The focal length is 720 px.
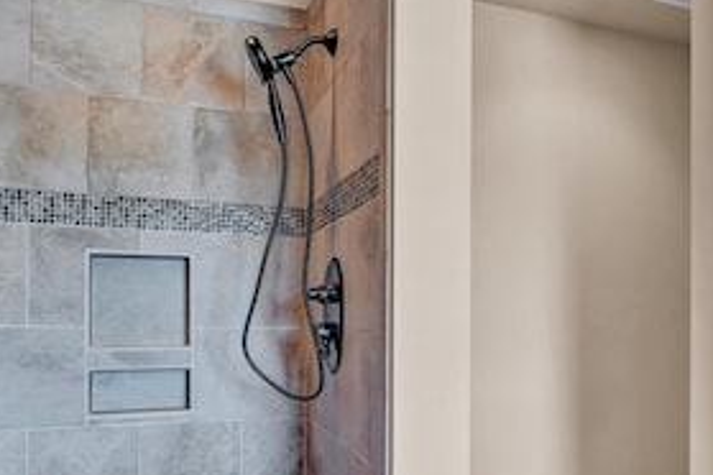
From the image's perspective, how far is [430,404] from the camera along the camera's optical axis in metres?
1.51

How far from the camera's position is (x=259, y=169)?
8.18ft

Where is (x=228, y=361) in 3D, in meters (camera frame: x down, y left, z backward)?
(0.42, 0.40, -2.41)

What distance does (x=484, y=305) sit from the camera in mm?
2687

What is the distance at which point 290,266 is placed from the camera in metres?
2.49

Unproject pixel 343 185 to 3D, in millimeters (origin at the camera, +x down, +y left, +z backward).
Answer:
(-134, 21, -2009)

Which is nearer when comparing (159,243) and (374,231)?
(374,231)

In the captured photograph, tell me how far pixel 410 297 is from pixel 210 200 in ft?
3.65

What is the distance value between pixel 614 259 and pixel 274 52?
5.01 feet

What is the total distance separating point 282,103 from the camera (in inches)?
99.8

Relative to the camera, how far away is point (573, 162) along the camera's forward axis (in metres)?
2.84

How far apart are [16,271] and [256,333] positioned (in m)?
0.71

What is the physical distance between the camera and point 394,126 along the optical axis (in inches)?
61.4

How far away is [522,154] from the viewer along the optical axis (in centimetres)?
279

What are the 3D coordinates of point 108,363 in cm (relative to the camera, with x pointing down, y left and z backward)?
(40, 74, -232)

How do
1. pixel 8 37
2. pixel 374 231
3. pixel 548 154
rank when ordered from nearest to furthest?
1. pixel 374 231
2. pixel 8 37
3. pixel 548 154

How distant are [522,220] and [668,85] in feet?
3.11

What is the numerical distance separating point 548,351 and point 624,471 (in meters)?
0.62

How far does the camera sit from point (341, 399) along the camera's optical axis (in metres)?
1.95

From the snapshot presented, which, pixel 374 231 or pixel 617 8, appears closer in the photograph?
pixel 374 231

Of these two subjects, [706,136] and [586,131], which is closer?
[706,136]

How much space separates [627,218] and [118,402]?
6.69 ft

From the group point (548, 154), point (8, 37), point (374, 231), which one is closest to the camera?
point (374, 231)
